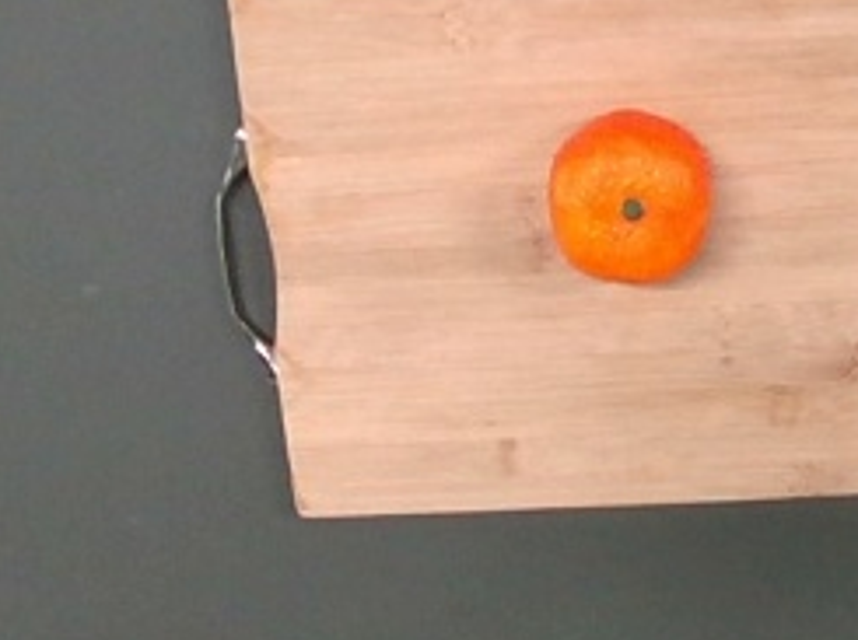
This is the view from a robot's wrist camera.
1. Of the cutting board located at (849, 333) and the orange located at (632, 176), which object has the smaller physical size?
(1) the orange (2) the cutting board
1
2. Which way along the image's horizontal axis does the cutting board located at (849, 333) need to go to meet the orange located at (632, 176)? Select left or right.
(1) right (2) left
2
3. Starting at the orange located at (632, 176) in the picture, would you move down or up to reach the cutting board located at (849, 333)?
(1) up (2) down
2
